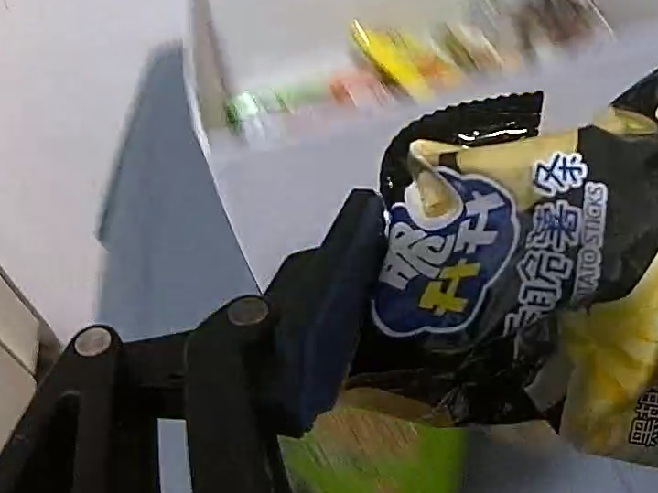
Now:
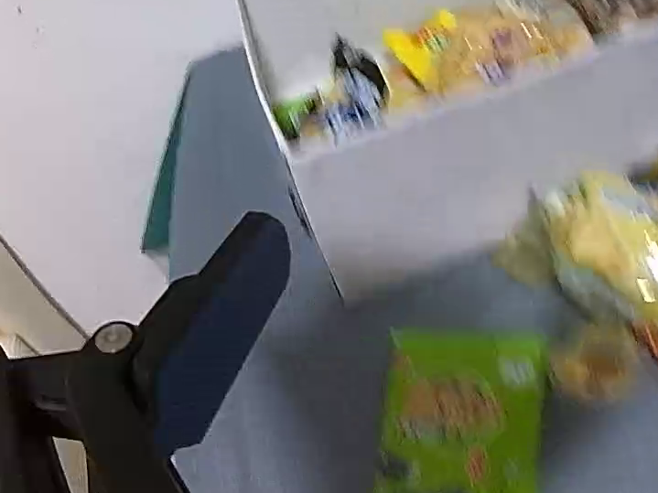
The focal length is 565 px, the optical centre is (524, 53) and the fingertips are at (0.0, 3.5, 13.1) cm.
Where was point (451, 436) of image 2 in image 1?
[365, 467]
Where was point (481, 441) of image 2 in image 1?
[395, 476]
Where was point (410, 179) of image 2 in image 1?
[337, 185]
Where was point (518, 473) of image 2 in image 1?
out of view
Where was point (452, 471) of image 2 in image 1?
out of view
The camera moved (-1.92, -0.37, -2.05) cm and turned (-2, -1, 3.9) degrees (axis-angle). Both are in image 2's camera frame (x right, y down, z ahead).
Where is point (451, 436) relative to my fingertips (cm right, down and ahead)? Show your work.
In image 1: (365, 467)
Lens distortion: too large to triangulate
Estimated depth ≈ 20.9 cm
Right of the camera ≈ -3.3 cm
Down from the camera ≈ 17.2 cm
Offset = (right, down, depth) - fingertips = (-3.3, 17.2, 20.9) - (0.0, 3.5, 13.1) = (-3.3, 13.7, 7.8) cm
Would the fingertips close on that exact spot? no
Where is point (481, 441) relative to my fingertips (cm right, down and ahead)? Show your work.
In image 1: (395, 476)
Lens distortion: too large to triangulate
Estimated depth ≈ 20.8 cm
Right of the camera ≈ -1.9 cm
Down from the camera ≈ 17.4 cm
Offset = (right, down, depth) - fingertips = (-1.9, 17.4, 20.8) - (0.0, 3.5, 13.1) = (-1.9, 13.9, 7.7) cm
Would the fingertips close on that exact spot? no
